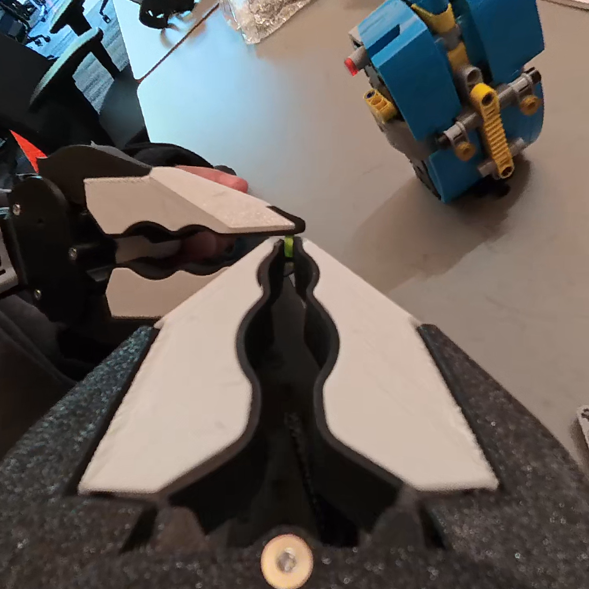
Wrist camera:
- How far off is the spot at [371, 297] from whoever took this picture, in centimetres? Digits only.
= 10.4
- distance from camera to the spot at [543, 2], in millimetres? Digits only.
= 293
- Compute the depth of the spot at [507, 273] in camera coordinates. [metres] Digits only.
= 0.225
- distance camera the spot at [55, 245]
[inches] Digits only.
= 8.0
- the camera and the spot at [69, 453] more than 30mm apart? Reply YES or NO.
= YES
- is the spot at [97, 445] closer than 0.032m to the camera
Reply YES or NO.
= NO
